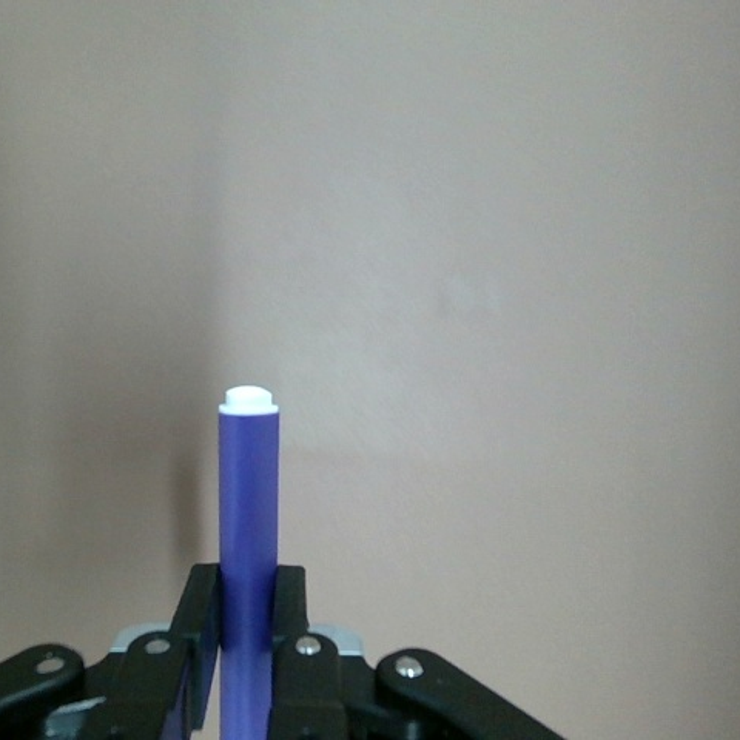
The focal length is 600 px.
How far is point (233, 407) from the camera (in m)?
0.15
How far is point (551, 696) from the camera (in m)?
0.34
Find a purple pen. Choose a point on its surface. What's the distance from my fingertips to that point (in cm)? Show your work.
Where the fingertips would meet: pixel (246, 602), depth ≈ 16.4 cm
Purple pen: pixel (250, 415), depth ≈ 14.5 cm
Forward = object depth - fingertip depth = 14.5 - 16.4 = -1.9 cm
Right of the fingertips ≈ 0.2 cm
Down from the fingertips ≈ -5.3 cm
Distance = √(forward² + right² + down²) = √((-1.9)² + 0.2² + (-5.3)²) = 5.6 cm
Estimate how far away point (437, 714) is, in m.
0.10
